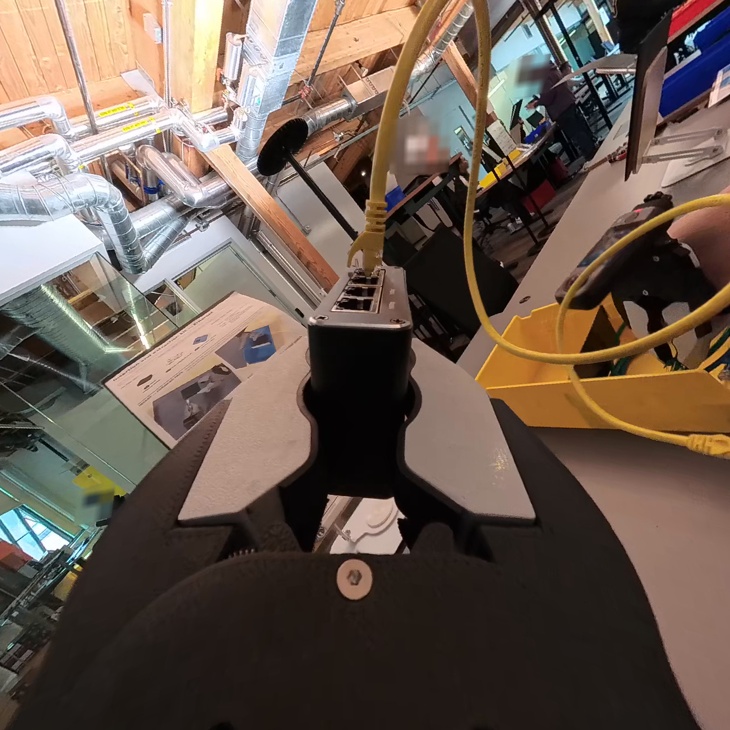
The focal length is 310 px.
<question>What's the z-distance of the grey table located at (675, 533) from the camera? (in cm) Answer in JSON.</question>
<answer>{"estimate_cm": 29.7}</answer>
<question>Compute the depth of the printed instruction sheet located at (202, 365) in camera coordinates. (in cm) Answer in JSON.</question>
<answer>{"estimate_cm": 51.4}</answer>
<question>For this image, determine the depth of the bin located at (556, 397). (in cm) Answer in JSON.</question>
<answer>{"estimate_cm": 42.6}</answer>
